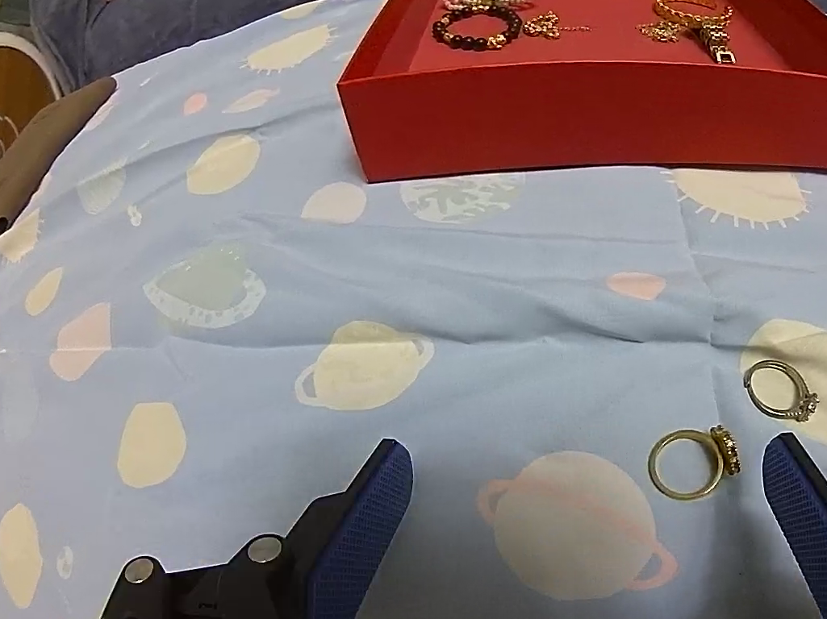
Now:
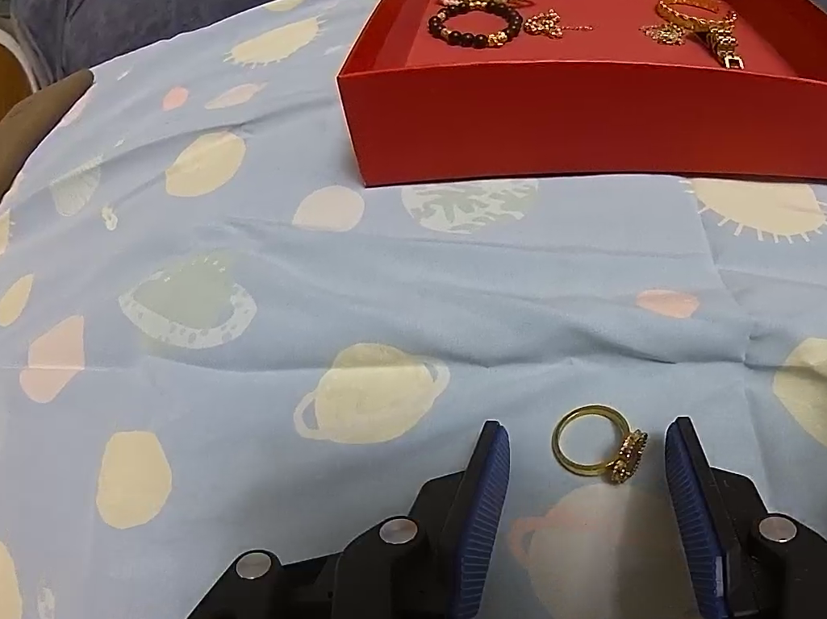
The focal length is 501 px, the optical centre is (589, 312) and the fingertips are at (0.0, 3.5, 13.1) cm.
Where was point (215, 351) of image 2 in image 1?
[228, 329]
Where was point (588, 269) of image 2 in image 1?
[566, 255]
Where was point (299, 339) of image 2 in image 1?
[303, 318]
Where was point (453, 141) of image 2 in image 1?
[445, 140]
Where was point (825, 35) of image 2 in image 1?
[816, 28]
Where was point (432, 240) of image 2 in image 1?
[426, 229]
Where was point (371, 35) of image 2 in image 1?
[372, 42]
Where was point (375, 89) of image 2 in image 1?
[375, 93]
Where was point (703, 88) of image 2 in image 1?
[693, 83]
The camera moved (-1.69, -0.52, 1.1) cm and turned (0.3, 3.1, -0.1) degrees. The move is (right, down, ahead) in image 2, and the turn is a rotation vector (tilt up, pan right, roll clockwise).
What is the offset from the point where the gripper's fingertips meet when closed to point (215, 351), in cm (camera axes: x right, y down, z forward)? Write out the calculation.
In image 1: (228, 329)
Lens distortion: significant, but it mostly cancels in the depth
Without the rotation = (228, 329) rotated by (-0.3, -3.1, 0.1) degrees = (185, 332)
Parallax in x = 185 − 215 = -30 px
Pixels from centre = 185 − 589 = -404 px
Depth = (focal length × move right − pixels from centre × move ahead) ÷ parallax = (501 × (-1.69) − (-404) × 1.1) ÷ (-30) = (-846.69 − (-444.4)) ÷ (-30) = -402.29 ÷ (-30) = 13.4 cm
Right of the camera ≈ -12.6 cm
Down from the camera ≈ 1.3 cm
From the fingertips = (right, down, depth) − fingertips = (-12.6, 1.3, 13.4) − (0.0, 3.5, 13.1) = (-12.6, -2.2, 0.3) cm
If I closed now, would that point be between the fingertips? no
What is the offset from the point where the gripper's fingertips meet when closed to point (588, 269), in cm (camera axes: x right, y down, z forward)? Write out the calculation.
In image 1: (566, 255)
Lens distortion: small
Without the rotation = (566, 255) rotated by (-0.3, -3.1, 0.1) degrees = (539, 257)
Parallax in x = 539 − 588 = -49 px
Pixels from centre = 539 − 589 = -50 px
Depth = (focal length × move right − pixels from centre × move ahead) ÷ parallax = (501 × (-1.69) − (-50) × 1.1) ÷ (-49) = (-846.69 − (-55)) ÷ (-49) = -791.69 ÷ (-49) = 16.2 cm
Right of the camera = (x − centre x) × depth ÷ focal length = (588 − 589) × 16.2 ÷ 501 = 0.0 cm
Down from the camera = (y − centre y) × depth ÷ focal length = (269 − 312) × 16.2 ÷ 501 = -1.4 cm
From the fingertips = (right, down, depth) − fingertips = (0.0, -1.4, 16.2) − (0.0, 3.5, 13.1) = (0.0, -4.9, 3.1) cm
If I closed now, would that point be between the fingertips? no
